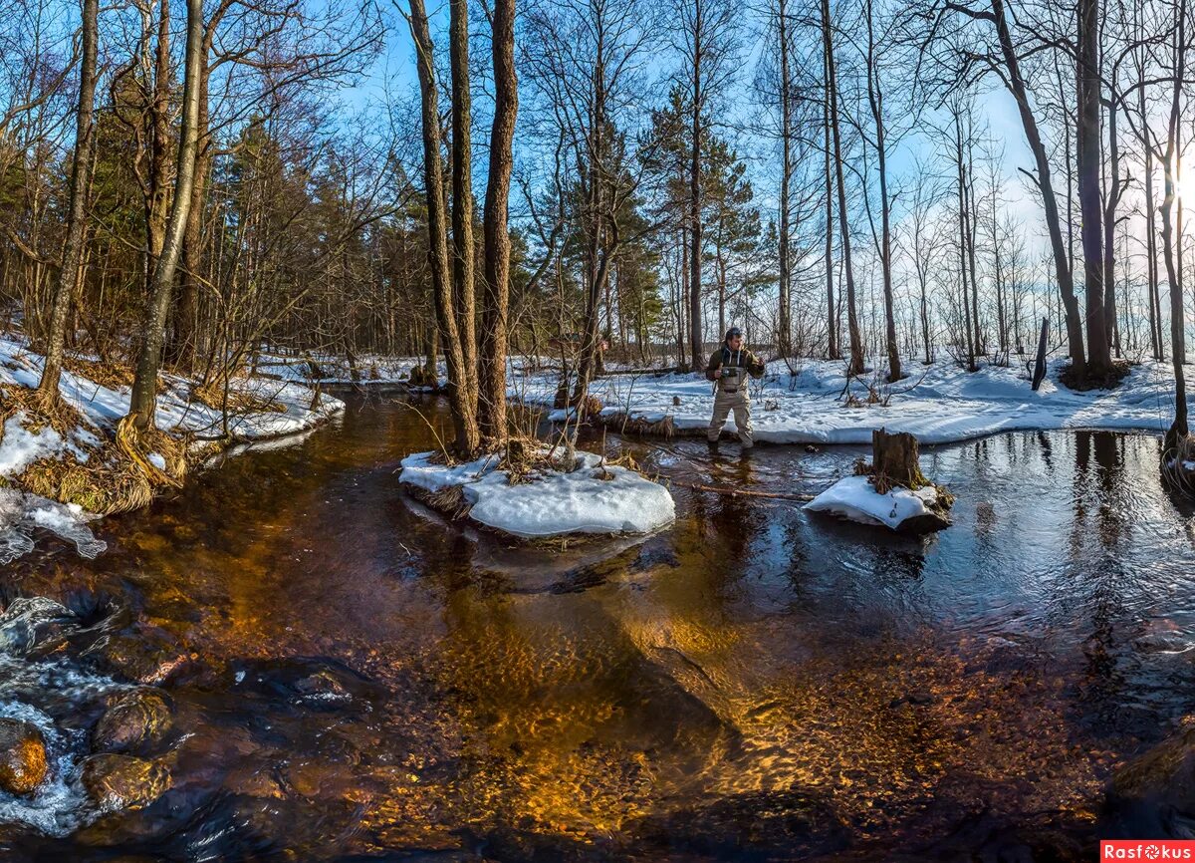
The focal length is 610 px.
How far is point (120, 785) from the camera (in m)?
2.596
